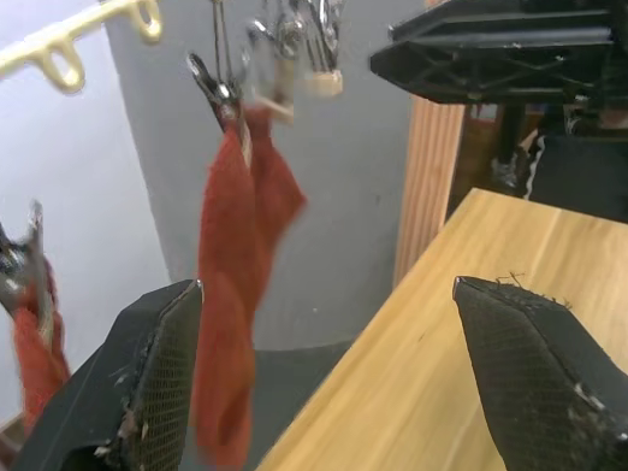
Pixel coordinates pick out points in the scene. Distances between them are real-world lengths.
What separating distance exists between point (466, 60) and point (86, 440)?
0.14m

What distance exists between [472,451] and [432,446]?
2.4cm

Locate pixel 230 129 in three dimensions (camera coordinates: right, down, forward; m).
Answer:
(-0.035, -0.043, 0.195)

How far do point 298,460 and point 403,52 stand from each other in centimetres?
23.9

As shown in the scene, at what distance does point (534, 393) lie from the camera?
0.235ft

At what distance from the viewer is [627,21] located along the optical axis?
124 millimetres

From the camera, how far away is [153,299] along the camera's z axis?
0.08 m

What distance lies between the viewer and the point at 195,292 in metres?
0.10

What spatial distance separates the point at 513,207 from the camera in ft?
1.75

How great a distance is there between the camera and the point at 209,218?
20.2cm

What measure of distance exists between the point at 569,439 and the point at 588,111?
115 mm

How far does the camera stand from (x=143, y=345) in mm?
67

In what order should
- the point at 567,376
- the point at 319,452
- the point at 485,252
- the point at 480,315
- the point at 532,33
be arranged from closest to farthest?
the point at 567,376 < the point at 480,315 < the point at 532,33 < the point at 319,452 < the point at 485,252

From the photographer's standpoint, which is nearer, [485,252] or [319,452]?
[319,452]

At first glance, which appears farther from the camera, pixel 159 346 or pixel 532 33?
pixel 532 33

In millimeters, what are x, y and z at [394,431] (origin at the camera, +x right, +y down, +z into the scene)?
(51, 126, 299)

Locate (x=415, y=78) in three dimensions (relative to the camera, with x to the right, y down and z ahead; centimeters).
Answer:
(3.2, -4.9, 15.2)

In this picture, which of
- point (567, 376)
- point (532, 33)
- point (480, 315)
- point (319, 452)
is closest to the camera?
point (567, 376)

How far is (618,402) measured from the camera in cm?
6.0

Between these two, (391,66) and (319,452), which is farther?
(319,452)

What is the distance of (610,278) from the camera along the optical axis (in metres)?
0.42

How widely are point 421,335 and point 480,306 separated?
0.29 metres

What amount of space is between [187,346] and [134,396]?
0.03m
